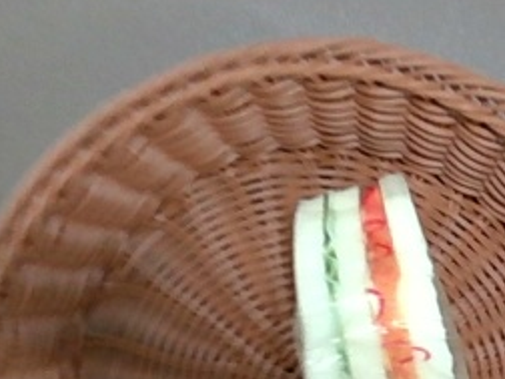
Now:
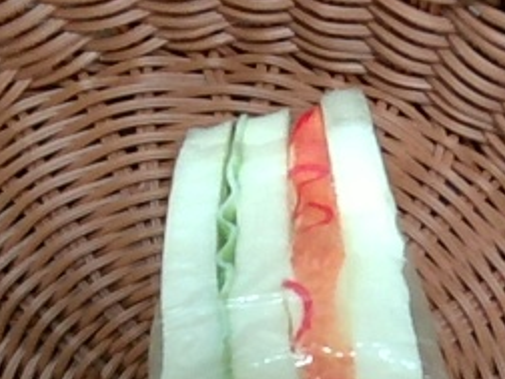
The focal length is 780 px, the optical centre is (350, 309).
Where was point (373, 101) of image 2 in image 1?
[408, 174]
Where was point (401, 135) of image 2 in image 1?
[427, 194]
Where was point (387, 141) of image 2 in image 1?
[418, 199]
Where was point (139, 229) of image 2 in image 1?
[267, 261]
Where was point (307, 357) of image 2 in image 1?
[383, 329]
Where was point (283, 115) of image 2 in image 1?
[355, 190]
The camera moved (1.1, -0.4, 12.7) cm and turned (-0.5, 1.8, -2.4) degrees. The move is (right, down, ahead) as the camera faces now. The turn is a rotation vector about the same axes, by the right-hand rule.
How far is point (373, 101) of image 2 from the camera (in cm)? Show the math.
Same point in image 1: (408, 174)
Lens distortion: small
Corrected for the turn = (408, 174) rotated by (0.5, -1.8, 2.4) degrees = (389, 169)
Shift in y = 169 - 101 = 68 px
Pixels from centre = 169 - 309 = -140 px
Depth = (focal length * move down - pixels from centre * move ahead) / shift = (780 * (-0.4) - (-140) * 12.7) / 68 = (-312 - (-1778)) / 68 = 1466 / 68 = 21.6 cm
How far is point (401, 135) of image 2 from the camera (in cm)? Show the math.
Same point in image 1: (427, 194)
Lens distortion: small
Corrected for the turn = (427, 194) rotated by (0.5, -1.8, 2.4) degrees = (407, 190)
Shift in y = 190 - 135 = 55 px
Pixels from centre = 190 - 309 = -119 px
Depth = (focal length * move down - pixels from centre * move ahead) / shift = (780 * (-0.4) - (-119) * 12.7) / 55 = (-312 - (-1511.3)) / 55 = 1199.3 / 55 = 21.8 cm
